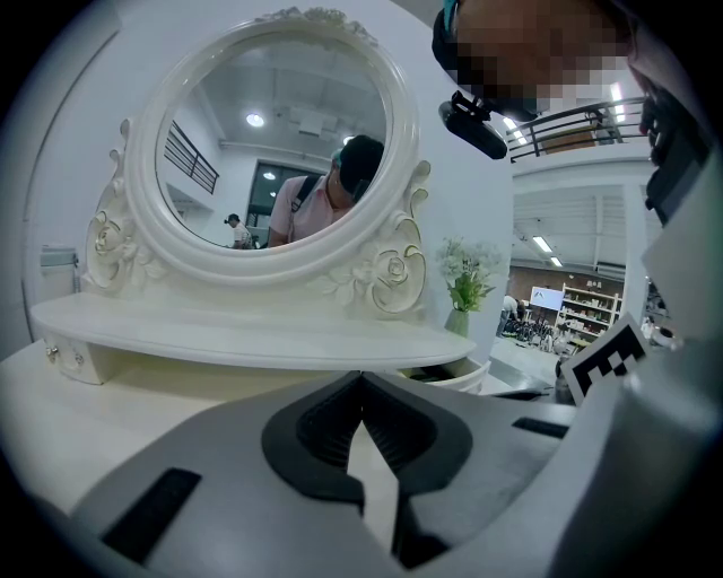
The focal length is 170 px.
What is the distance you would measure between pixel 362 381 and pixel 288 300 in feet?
0.62

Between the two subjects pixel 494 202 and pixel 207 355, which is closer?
pixel 207 355

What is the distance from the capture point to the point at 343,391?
3.35 inches

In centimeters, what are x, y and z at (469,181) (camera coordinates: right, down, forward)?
(31.0, -30.5, 38.8)

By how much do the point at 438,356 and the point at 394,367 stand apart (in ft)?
0.20

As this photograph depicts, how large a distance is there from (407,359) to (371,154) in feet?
1.13

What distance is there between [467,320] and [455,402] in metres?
0.33

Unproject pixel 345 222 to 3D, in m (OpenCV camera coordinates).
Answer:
(-0.023, -0.098, 0.245)

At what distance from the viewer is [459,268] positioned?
0.857 ft

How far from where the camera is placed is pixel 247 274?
20.9 cm

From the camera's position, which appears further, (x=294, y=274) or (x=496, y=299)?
(x=496, y=299)

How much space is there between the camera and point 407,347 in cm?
21.1

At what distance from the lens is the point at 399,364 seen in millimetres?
176

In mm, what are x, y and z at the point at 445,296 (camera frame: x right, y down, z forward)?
(203, 19, 380)

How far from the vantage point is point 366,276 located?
0.28 metres

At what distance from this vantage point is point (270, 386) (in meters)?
0.21

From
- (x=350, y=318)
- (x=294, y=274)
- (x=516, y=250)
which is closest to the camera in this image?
(x=294, y=274)

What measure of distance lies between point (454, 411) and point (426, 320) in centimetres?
33.3

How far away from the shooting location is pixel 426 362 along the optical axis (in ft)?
0.61

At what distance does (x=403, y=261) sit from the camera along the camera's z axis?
1.027 ft

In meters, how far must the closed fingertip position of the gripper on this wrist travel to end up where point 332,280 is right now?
0.18

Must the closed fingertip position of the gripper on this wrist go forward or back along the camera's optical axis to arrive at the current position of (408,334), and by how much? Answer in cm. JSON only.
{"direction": "forward", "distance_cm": 15.0}

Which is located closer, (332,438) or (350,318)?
(332,438)

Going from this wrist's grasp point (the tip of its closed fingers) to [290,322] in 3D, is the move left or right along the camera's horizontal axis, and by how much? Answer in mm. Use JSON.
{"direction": "left", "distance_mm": 113}

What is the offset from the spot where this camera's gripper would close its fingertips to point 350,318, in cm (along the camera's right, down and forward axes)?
(-2.4, 0.0, 18.1)

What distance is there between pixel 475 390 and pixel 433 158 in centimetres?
45.7

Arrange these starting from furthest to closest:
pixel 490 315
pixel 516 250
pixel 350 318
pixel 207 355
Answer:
pixel 516 250, pixel 490 315, pixel 350 318, pixel 207 355
